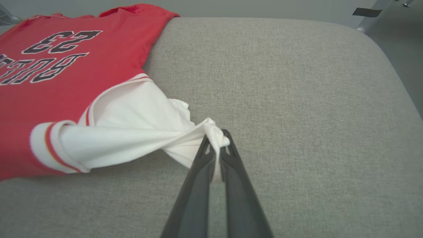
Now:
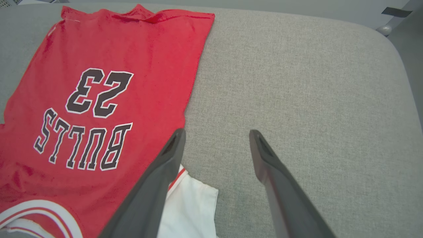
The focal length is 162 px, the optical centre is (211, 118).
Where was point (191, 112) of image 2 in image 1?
hidden
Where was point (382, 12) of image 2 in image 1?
[353, 14]
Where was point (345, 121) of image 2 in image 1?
[342, 128]
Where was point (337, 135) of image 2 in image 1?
[336, 148]
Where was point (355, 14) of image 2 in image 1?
[327, 18]
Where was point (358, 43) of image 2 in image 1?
[338, 39]
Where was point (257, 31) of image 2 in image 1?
[224, 35]
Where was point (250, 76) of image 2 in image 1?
[219, 84]
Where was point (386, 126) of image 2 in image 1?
[390, 129]
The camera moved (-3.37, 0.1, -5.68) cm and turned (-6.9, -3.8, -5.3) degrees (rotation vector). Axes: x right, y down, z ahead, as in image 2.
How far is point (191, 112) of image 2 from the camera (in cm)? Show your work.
In image 1: hidden, so can't triangulate
Estimated depth ≈ 23.5 cm
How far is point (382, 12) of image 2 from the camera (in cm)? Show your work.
In image 1: (353, 14)
Lens distortion: too large to triangulate
Estimated depth ≈ 40.5 cm
